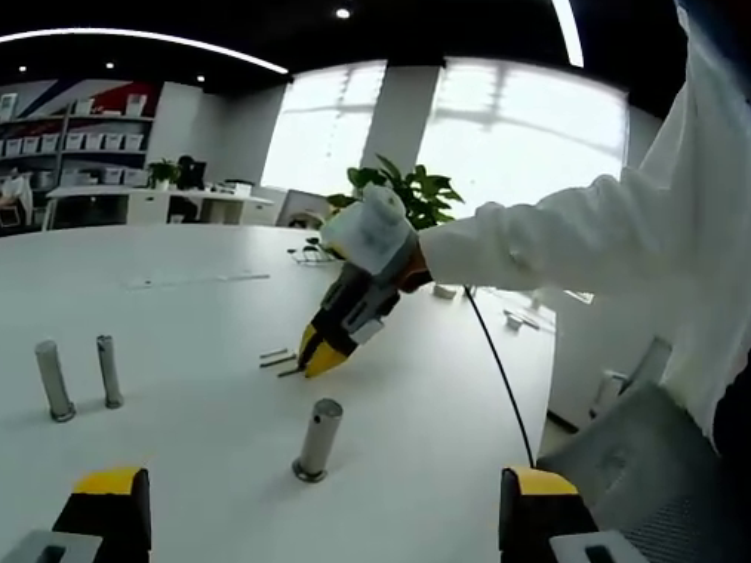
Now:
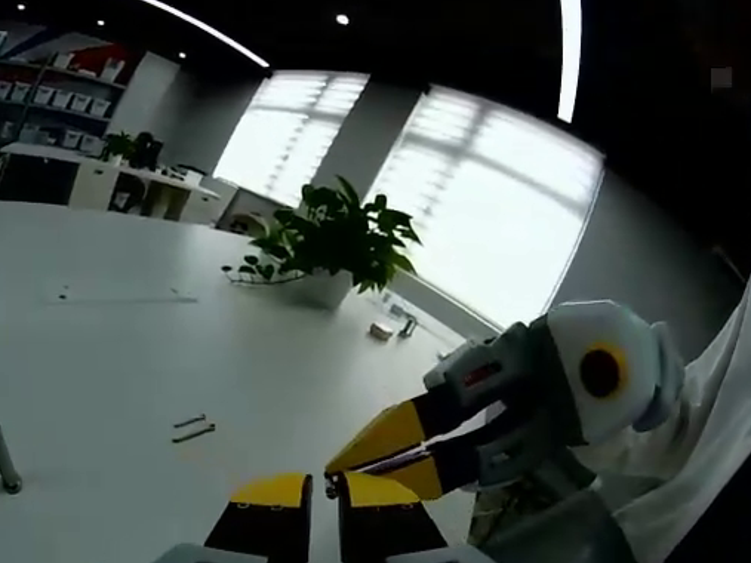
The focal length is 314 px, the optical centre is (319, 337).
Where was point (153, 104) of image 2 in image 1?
[186, 129]
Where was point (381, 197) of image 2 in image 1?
[420, 167]
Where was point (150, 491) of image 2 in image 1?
[240, 399]
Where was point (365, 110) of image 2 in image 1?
[391, 94]
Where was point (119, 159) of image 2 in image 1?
[166, 184]
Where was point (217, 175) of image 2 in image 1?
[265, 183]
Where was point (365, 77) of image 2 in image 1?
[383, 63]
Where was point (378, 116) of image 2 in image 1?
[405, 98]
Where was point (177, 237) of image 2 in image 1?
[239, 234]
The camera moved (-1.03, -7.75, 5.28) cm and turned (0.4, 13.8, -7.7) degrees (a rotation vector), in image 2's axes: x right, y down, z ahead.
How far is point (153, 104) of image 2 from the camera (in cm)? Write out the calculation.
Match in image 1: (186, 129)
Lens distortion: too large to triangulate
Estimated depth ≈ 353.3 cm
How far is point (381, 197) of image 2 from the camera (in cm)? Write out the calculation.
Match in image 1: (420, 167)
Lens distortion: too large to triangulate
Estimated depth ≈ 82.4 cm
